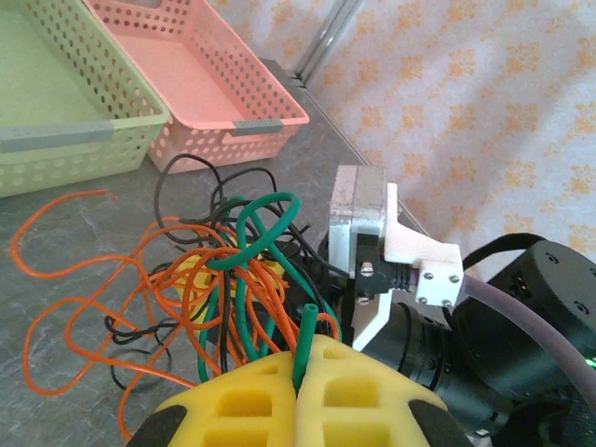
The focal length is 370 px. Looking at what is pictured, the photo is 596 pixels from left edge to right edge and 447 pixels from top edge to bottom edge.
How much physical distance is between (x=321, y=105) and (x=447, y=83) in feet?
0.955

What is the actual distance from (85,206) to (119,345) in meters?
0.137

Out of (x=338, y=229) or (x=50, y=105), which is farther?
(x=50, y=105)

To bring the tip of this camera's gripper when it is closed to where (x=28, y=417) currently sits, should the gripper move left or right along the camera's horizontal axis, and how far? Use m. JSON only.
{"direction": "left", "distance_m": 0.166}

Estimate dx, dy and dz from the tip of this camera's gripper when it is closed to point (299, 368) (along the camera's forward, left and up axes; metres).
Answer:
(-0.018, 0.000, 0.005)

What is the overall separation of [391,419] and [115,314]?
11.10 inches

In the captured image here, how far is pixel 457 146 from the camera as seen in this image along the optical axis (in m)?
0.675

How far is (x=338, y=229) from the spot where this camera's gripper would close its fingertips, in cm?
6.5

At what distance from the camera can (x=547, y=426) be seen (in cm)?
19.7

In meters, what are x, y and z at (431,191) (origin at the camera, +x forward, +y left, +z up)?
(0.723, -0.273, 0.065)

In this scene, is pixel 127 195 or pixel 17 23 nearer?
pixel 127 195

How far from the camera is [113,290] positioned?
0.302 m

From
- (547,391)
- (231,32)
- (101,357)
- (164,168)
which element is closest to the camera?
(547,391)

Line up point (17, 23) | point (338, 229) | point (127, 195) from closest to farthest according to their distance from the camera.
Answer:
point (338, 229) → point (127, 195) → point (17, 23)

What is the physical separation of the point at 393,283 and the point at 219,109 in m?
0.466

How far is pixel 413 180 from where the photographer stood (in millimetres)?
745

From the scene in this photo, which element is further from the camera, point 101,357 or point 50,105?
point 50,105

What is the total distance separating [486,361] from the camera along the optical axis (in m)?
0.175

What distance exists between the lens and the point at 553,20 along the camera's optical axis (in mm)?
548

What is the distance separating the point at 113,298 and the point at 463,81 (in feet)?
2.135

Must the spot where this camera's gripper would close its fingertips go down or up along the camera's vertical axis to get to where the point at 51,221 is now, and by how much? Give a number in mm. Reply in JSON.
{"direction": "up", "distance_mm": 37}

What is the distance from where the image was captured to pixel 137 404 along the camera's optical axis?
0.261 meters

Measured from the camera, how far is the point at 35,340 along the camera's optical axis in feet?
0.829

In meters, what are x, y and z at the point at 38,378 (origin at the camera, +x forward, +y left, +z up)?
(0.241, 0.169, -0.102)

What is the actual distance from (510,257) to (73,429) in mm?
677

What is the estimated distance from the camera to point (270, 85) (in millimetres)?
524

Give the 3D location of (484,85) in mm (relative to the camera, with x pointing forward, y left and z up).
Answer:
(626, -329, 240)
